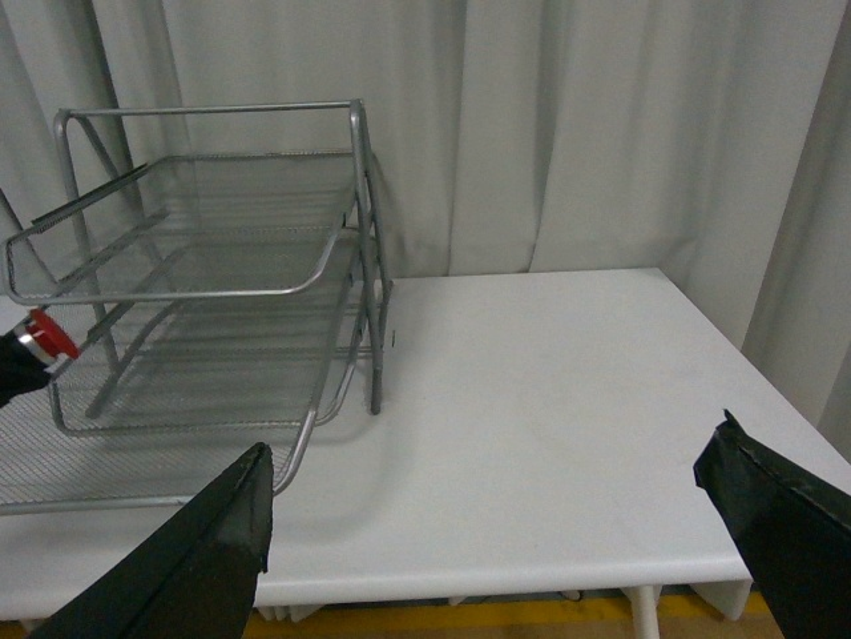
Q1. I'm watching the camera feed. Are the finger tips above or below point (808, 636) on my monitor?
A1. above

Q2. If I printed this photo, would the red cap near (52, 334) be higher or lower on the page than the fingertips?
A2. higher

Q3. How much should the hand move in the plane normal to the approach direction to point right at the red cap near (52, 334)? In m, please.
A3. left 0.258 m, then down 0.111 m

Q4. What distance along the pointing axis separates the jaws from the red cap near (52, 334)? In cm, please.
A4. 22.3 cm

